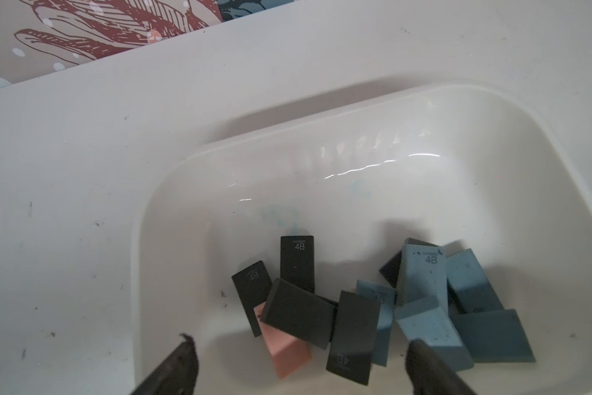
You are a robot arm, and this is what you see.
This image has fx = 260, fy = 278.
Q1. Determine if the blue eraser at (469, 284) is positioned left of the end effector.
(A) No
(B) Yes
A1. A

Q2. Determine if the black eraser at (358, 311) is positioned left of the end effector.
(A) No
(B) Yes
A2. A

Q3. How much up-down offset separates the pink eraser at (290, 352) from the TCP's approach line in the tool frame?
(A) down: 2.6 inches
(B) up: 2.6 inches
A3. A

